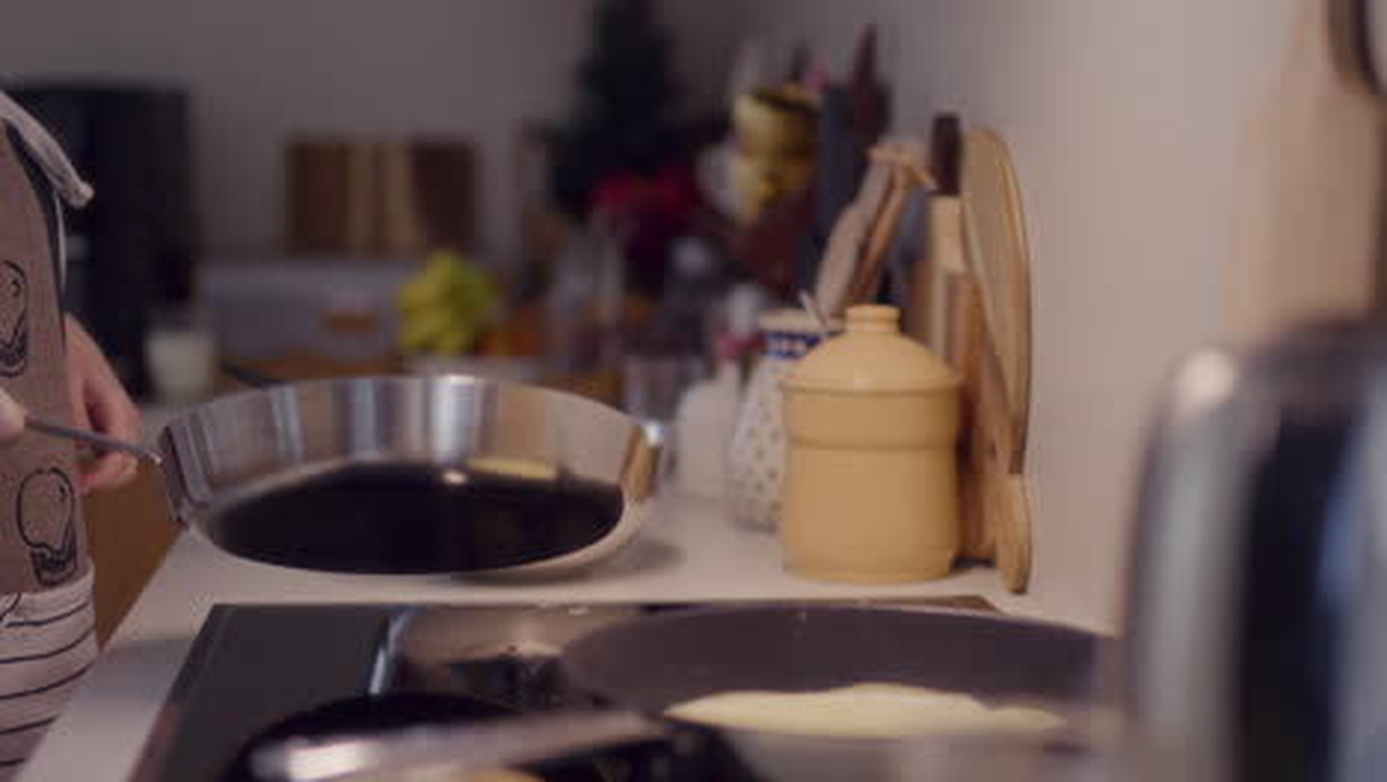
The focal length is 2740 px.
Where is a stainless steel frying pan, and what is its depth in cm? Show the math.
Pixel: (413, 478)
Opposite edges: (164, 472), (650, 484)
Size in the image = sqrt((650 - 164)^2 + (484 - 472)^2) = 486 px
Real size ≈ 31.6 cm
Depth = focal length * real size / size in the image = 2740 * 31.6 / 486 = 178.2 cm
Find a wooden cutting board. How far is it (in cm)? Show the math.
Pixel: (988, 348)
Opposite edges: (970, 134), (1006, 585)
Size in the image = sqrt((1006 - 970)^2 + (585 - 134)^2) = 452 px
Real size ≈ 30.6 cm
Depth = focal length * real size / size in the image = 2740 * 30.6 / 452 = 185.5 cm
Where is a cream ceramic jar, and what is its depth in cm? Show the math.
Pixel: (872, 457)
Opposite edges: (869, 579), (875, 306)
Size in the image = sqrt((875 - 869)^2 + (579 - 306)^2) = 273 px
Real size ≈ 17.9 cm
Depth = focal length * real size / size in the image = 2740 * 17.9 / 273 = 179.7 cm
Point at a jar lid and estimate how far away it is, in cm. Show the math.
Pixel: (872, 359)
Opposite edges: (801, 359), (958, 374)
Size in the image = sqrt((958 - 801)^2 + (374 - 359)^2) = 158 px
Real size ≈ 10.3 cm
Depth = focal length * real size / size in the image = 2740 * 10.3 / 158 = 178.6 cm
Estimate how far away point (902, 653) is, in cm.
148.1
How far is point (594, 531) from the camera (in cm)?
177.2
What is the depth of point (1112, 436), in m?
1.670
